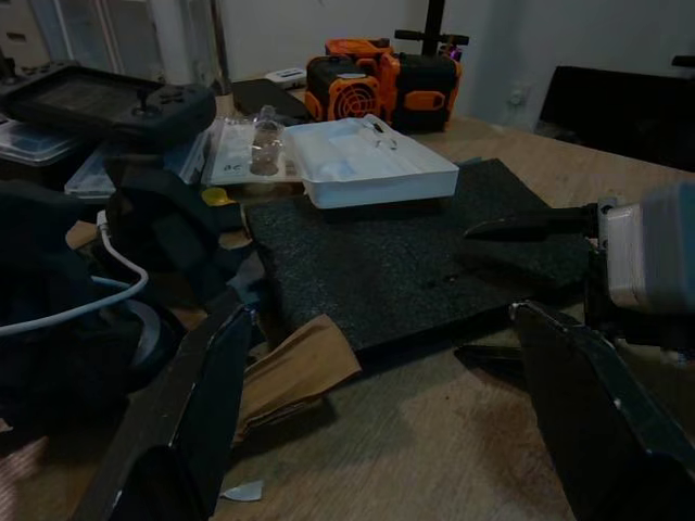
distance to the point at 239,258 minus distance to the point at 173,261 ... 0.06 m
camera range to the point at 41,334 ... 0.19 m
depth order the point at 15,201 vs the point at 199,230 - farther ... the point at 199,230
range to the point at 569,270 ... 0.31 m
camera-to-point at 92,252 distance ... 0.28 m
the point at 41,334–the point at 239,258 distance ... 0.12 m
